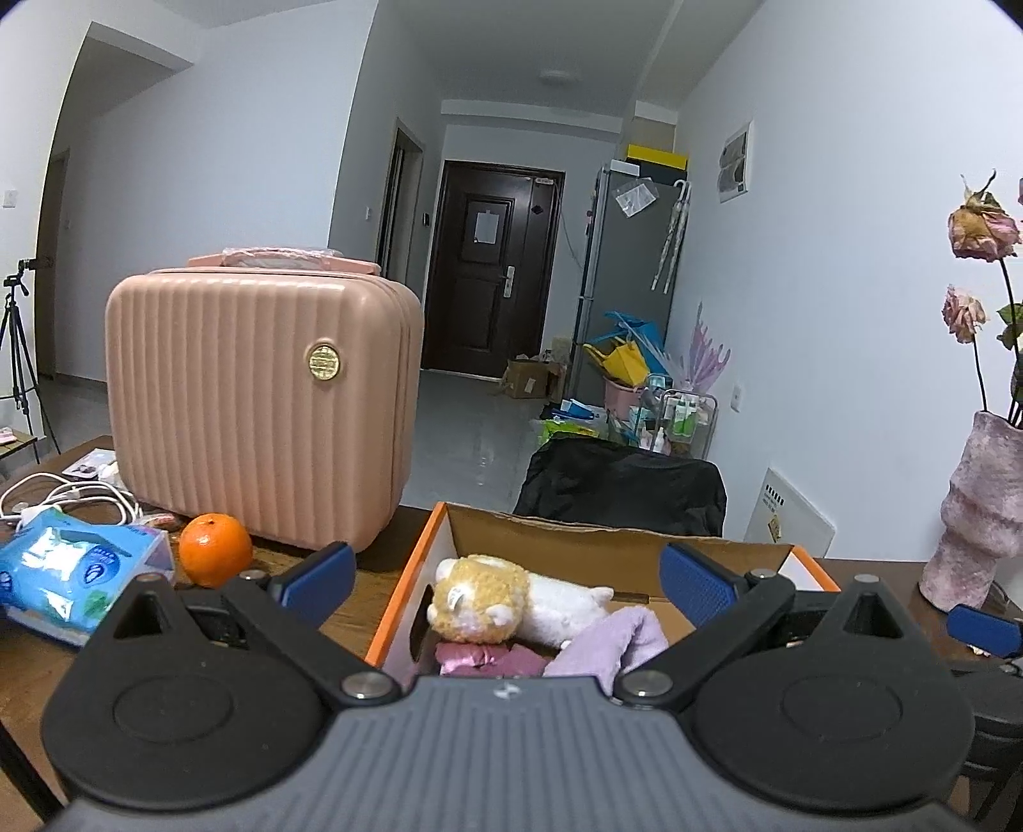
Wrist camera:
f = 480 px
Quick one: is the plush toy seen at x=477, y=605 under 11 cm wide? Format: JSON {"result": true}
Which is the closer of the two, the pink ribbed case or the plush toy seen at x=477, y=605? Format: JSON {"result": "plush toy"}
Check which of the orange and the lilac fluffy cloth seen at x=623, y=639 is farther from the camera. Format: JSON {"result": "orange"}
